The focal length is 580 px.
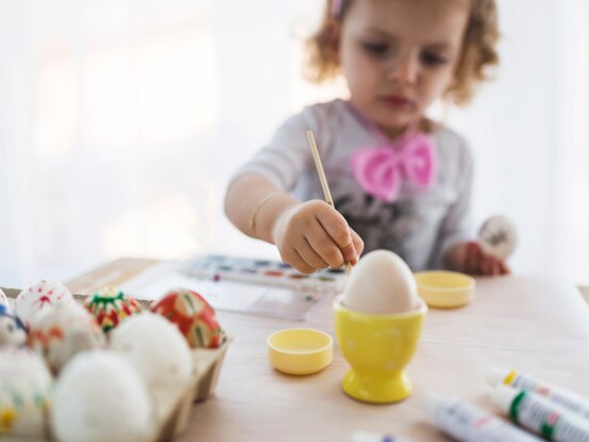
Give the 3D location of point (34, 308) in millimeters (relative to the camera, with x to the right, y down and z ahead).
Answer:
(-180, 61, 403)

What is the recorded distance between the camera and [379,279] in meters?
0.37

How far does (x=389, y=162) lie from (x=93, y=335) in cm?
63

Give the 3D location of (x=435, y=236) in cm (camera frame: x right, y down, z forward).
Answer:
(24, 3, 97)

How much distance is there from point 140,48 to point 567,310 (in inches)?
41.0

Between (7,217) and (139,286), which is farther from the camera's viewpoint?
(7,217)

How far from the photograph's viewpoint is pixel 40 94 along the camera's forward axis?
135 cm

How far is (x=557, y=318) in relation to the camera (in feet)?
1.91

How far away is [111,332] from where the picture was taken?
14.6 inches

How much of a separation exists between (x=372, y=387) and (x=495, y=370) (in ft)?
0.31

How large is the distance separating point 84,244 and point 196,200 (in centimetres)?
32

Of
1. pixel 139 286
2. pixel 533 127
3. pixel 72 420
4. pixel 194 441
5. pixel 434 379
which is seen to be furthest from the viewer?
pixel 533 127

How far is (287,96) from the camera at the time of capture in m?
1.27

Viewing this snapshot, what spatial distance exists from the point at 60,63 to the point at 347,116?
77cm

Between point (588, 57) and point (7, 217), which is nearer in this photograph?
point (588, 57)

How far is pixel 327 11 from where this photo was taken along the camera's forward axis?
0.95 m

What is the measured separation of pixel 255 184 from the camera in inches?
26.4

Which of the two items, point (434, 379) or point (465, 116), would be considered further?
point (465, 116)

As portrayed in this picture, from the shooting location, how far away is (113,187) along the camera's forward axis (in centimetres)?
138

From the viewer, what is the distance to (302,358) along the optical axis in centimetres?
43

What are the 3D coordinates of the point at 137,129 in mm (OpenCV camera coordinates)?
(-357, -207, 1314)

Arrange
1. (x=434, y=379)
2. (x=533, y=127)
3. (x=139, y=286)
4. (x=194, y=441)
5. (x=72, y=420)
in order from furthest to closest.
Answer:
(x=533, y=127), (x=139, y=286), (x=434, y=379), (x=194, y=441), (x=72, y=420)

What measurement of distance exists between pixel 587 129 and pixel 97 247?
1119 millimetres
